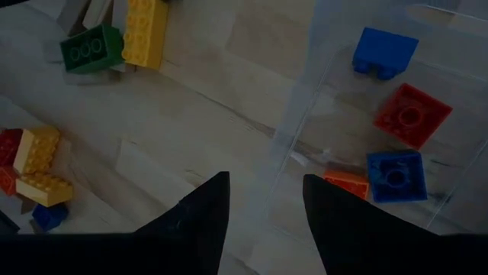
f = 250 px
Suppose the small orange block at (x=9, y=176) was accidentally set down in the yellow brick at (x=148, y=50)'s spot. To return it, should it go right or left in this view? left
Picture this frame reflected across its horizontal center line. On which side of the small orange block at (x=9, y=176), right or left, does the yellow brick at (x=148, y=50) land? right
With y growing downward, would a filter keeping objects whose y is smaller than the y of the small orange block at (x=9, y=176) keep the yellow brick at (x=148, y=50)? yes
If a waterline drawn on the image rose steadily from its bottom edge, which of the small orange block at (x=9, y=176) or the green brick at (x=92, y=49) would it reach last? the green brick
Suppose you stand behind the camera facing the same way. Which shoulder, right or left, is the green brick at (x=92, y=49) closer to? left
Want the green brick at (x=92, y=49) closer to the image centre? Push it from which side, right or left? left
